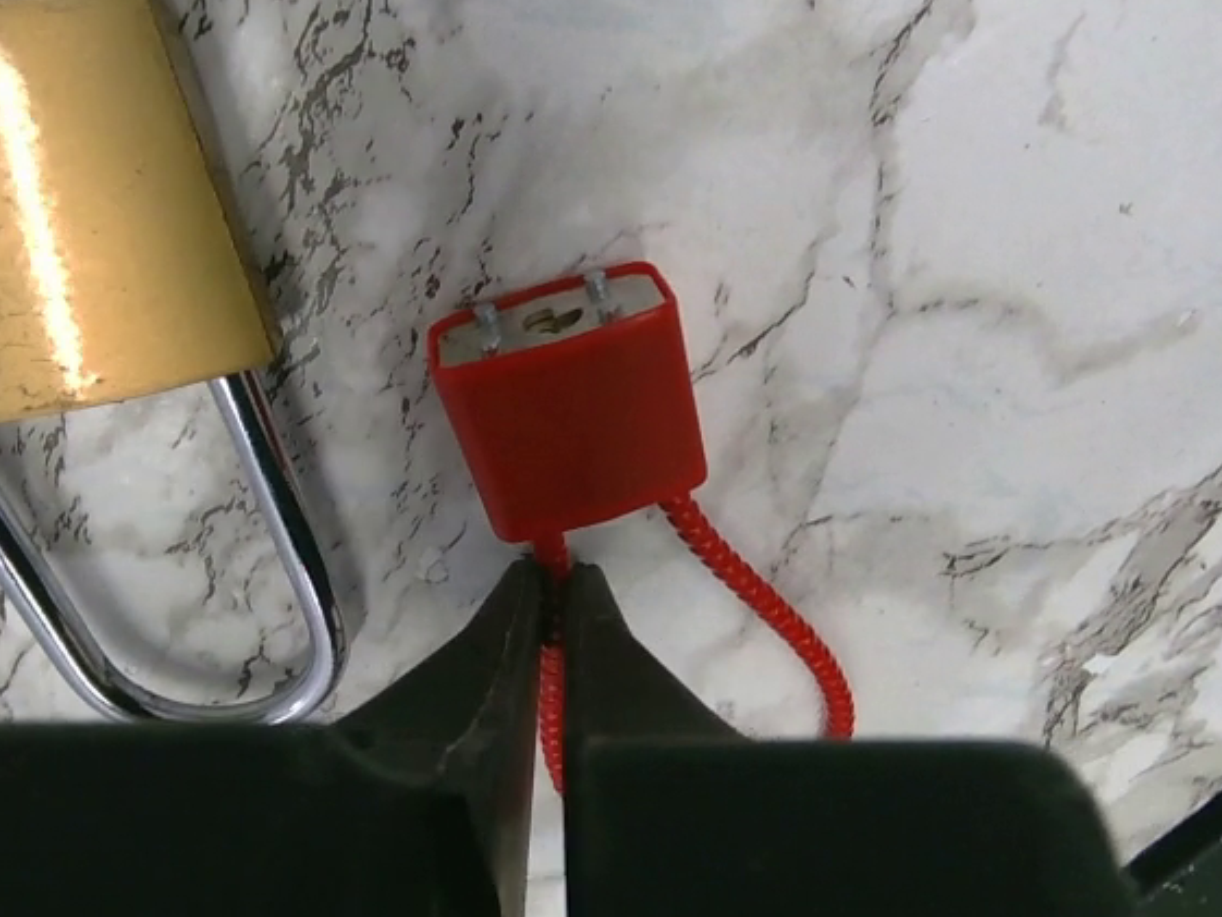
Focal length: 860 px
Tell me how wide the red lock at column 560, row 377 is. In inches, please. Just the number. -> 1.3
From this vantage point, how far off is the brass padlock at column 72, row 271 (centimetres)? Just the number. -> 9.8
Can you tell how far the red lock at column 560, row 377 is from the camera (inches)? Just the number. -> 4.4
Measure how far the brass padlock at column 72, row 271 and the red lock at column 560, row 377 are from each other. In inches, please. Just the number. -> 2.3
